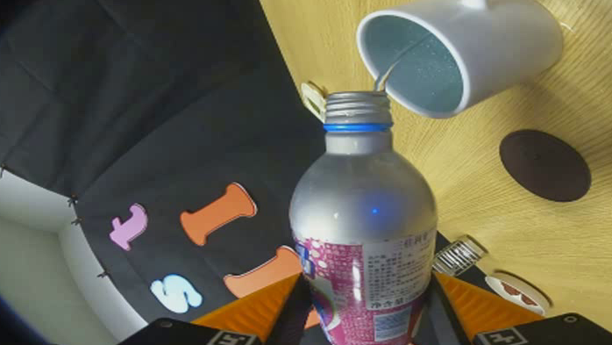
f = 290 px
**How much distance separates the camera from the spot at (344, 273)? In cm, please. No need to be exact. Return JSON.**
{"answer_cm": 10}

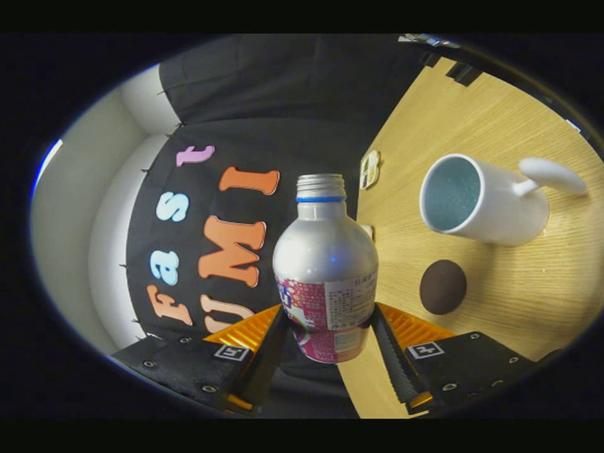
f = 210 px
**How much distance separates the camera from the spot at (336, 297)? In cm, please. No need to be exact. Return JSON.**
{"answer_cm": 10}

